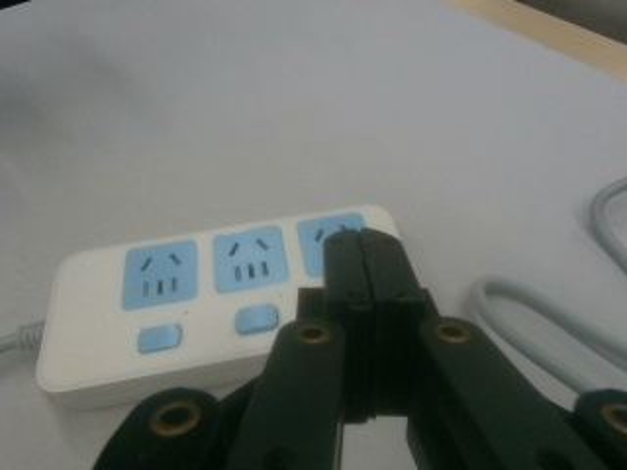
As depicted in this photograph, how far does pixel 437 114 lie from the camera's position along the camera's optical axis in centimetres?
30.8

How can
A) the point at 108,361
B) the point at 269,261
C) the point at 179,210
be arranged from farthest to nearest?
the point at 179,210, the point at 269,261, the point at 108,361

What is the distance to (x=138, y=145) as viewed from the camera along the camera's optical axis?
297 millimetres

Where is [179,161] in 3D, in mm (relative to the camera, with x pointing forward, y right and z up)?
(287, -90, 49)

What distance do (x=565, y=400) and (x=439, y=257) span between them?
8.9 cm

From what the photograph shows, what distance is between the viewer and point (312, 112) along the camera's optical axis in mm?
314

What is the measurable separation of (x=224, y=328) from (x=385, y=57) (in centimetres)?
27.2

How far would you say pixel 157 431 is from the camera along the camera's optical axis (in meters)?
0.054

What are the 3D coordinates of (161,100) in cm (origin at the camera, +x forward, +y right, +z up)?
(32.7, -11.6, 10.3)

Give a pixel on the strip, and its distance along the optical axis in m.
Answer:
(171, 302), 0.189 m

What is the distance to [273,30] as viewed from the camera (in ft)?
1.256

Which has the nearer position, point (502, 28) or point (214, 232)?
point (214, 232)

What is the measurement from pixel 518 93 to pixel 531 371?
0.719 feet

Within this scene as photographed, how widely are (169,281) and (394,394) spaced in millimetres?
141

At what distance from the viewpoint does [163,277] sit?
19.7cm

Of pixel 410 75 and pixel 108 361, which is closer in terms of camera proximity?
pixel 108 361

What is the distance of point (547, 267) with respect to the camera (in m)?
0.230

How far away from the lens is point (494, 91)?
322mm
